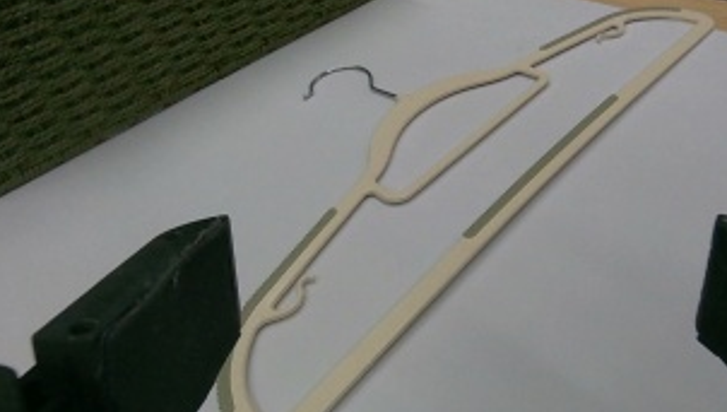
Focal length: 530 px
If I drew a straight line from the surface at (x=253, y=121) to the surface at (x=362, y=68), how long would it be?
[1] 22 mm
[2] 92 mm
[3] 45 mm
[2]
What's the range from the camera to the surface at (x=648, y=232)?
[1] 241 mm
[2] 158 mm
[1]
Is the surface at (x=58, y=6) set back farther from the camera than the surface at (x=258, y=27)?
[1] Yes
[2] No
[2]
